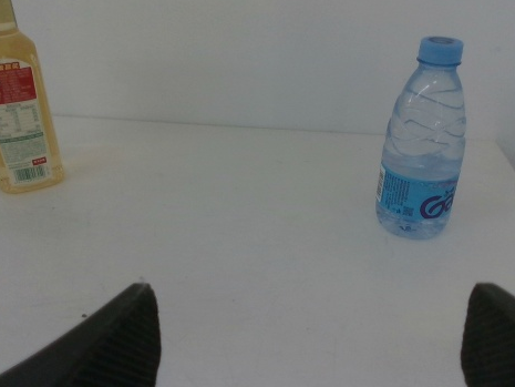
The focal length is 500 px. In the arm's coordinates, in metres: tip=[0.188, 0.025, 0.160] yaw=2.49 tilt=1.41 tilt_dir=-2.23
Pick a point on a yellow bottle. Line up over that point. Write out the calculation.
Yellow bottle: pixel (9, 110)
Going straight down, the gripper lands: below the image
Error right in the image ≈ -0.245 m
Error up in the image ≈ 0.324 m
Image right, in the arm's axes = (cos(yaw), sin(yaw)) = (cos(2.49), sin(2.49)) = (-0.795, 0.606)
Image up, in the arm's axes = (-sin(yaw), cos(yaw)) = (-0.606, -0.795)
Move = error right * image right + error up * image up = -0.245 * (-0.795, 0.606) + 0.324 * (-0.606, -0.795) = (-0.002, -0.406) m
Goal = tip + move = (0.188, 0.025) + (-0.002, -0.406) = (0.186, -0.381) m
Length of the move = sqrt((-0.002)^2 + (-0.406)^2) = 0.406 m
Lined up before moving (within 0.02 m)? 0.406 >= 0.02, so no
